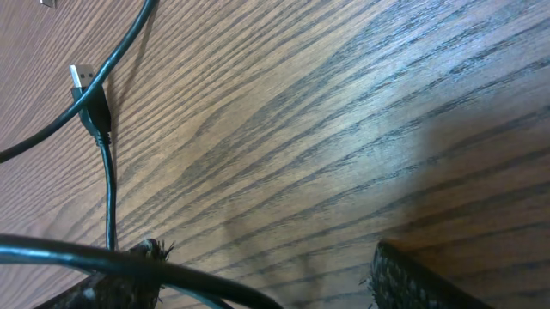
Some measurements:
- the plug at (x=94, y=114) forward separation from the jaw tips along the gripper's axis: 3.6 inches
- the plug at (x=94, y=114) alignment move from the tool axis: 4.3 inches to the left and 0.9 inches up
